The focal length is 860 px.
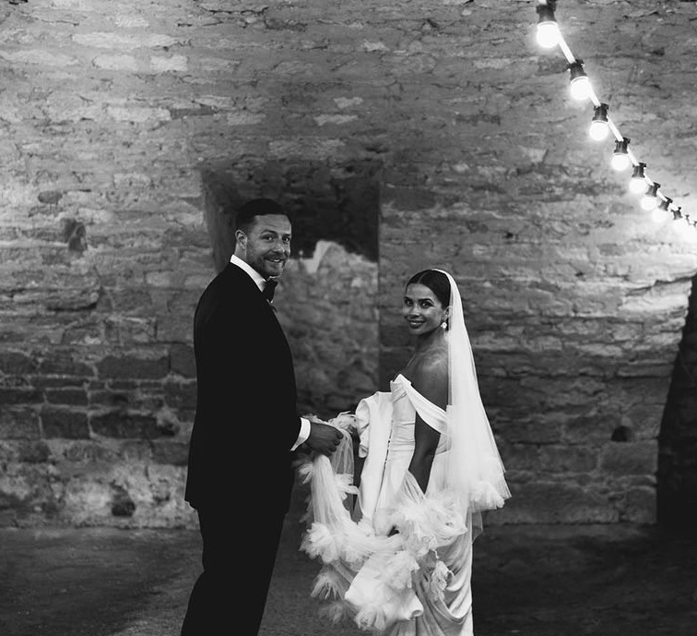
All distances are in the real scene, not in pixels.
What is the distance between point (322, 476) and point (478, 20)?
2188 millimetres

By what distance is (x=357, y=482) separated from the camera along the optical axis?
513 cm

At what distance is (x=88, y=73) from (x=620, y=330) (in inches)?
130

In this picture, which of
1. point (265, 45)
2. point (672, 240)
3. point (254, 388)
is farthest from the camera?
point (672, 240)

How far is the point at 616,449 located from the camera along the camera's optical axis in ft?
17.9

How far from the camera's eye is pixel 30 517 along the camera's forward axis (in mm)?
5487

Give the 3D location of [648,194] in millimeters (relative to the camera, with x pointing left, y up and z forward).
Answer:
(-1503, 619, 4316)

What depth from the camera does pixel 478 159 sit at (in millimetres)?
4615

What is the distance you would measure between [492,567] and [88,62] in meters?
3.45

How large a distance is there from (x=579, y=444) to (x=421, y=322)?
2725 mm

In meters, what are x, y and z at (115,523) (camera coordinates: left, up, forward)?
(1.48, -1.30, 5.47)

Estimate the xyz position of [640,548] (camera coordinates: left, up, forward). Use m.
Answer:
(-1.74, -1.38, 5.14)

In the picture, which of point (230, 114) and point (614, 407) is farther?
point (614, 407)

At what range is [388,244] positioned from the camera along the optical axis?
4.94 meters

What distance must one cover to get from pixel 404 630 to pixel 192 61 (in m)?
2.75

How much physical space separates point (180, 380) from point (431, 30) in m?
2.61

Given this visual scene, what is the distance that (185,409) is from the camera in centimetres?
540

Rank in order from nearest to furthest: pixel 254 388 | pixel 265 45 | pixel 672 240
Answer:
pixel 254 388, pixel 265 45, pixel 672 240

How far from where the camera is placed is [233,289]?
326 centimetres

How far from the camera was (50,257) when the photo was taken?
5007 millimetres

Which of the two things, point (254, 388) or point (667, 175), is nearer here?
point (254, 388)

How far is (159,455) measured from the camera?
5452 mm

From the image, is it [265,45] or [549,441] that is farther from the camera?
[549,441]
